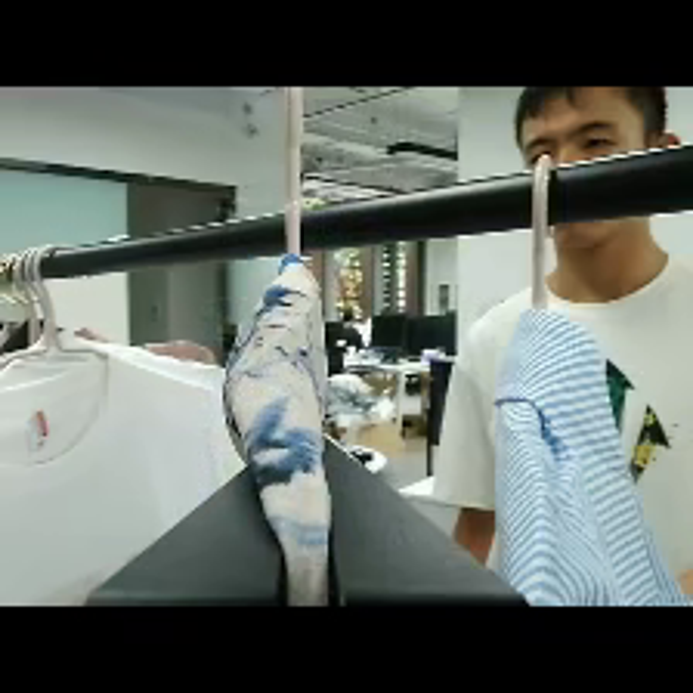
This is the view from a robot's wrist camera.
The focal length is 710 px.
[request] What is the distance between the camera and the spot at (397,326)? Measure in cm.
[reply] 548.1 cm
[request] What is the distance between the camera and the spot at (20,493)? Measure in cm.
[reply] 61.2 cm
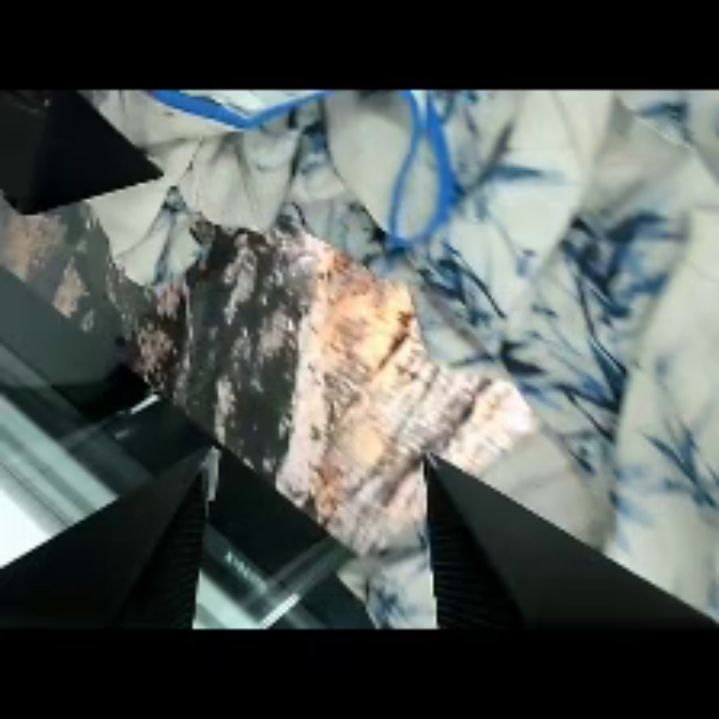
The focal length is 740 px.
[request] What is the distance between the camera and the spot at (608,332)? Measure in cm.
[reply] 32.9 cm
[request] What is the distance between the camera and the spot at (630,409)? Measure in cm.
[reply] 32.8 cm
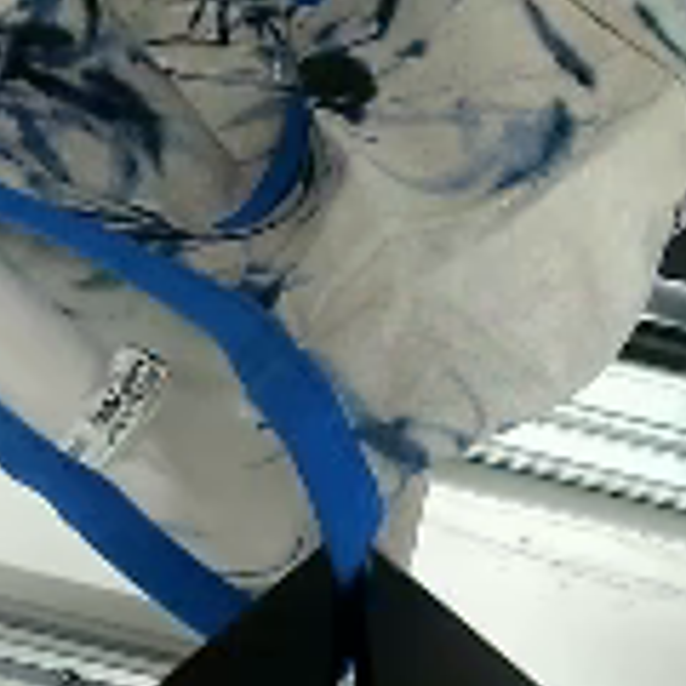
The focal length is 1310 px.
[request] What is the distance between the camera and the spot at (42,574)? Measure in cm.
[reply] 38.9 cm
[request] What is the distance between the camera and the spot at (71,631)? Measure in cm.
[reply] 39.4 cm
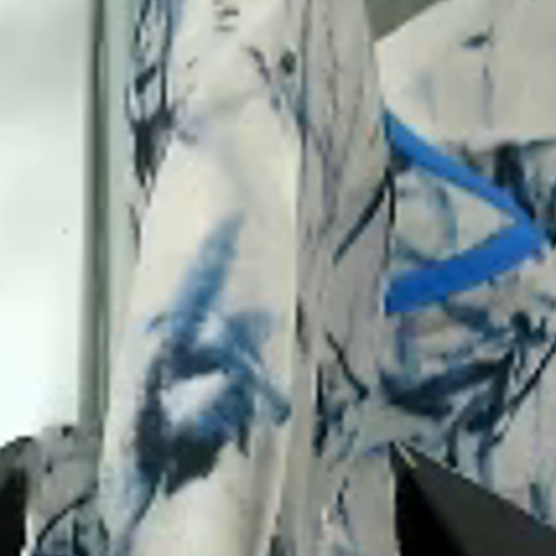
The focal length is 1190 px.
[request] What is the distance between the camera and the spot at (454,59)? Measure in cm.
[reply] 47.7 cm
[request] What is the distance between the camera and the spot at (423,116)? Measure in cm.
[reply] 47.4 cm
